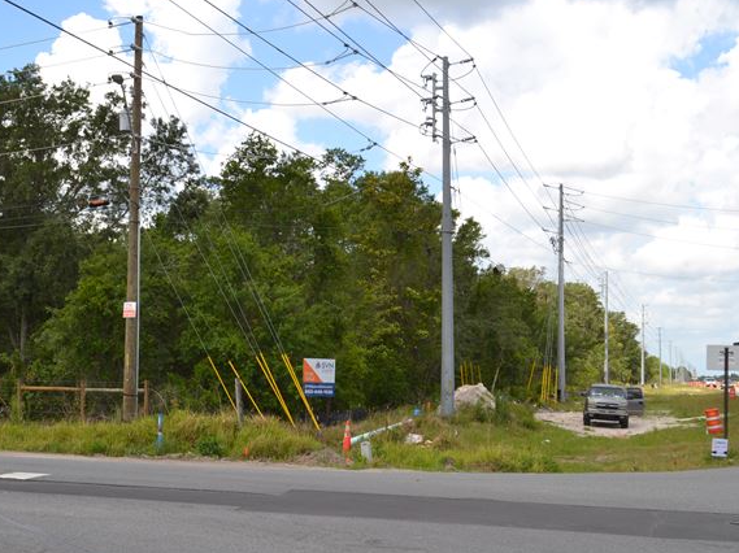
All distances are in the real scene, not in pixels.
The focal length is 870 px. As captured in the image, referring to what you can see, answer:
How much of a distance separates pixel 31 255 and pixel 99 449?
17.1 metres

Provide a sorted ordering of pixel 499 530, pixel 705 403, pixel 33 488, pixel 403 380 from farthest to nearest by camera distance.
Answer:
pixel 705 403, pixel 403 380, pixel 33 488, pixel 499 530

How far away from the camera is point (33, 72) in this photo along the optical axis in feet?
127

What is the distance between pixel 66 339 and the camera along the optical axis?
94.5ft

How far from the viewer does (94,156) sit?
40020 millimetres

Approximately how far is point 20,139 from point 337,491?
98.5 feet

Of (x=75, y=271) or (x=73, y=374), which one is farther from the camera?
(x=75, y=271)

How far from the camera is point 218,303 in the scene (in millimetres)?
28915

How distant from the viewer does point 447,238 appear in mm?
28617

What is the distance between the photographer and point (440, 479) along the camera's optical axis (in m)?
15.4

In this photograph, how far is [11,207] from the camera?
3635cm

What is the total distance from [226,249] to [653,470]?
16.3m

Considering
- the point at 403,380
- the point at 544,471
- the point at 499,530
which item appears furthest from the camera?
the point at 403,380

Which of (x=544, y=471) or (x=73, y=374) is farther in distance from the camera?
(x=73, y=374)

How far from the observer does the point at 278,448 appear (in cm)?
1950

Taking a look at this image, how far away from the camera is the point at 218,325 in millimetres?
28717

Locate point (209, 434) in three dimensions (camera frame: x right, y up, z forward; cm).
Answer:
(-380, -376, 2051)

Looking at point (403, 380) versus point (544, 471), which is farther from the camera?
point (403, 380)

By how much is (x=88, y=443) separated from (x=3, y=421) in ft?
22.3

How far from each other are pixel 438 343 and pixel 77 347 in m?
21.4

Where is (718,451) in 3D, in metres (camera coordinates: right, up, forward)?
(7.97, -4.00, 20.44)

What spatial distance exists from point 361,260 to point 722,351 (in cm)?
2241

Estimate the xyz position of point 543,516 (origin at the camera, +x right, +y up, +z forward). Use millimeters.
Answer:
(2186, -3021, 11105)
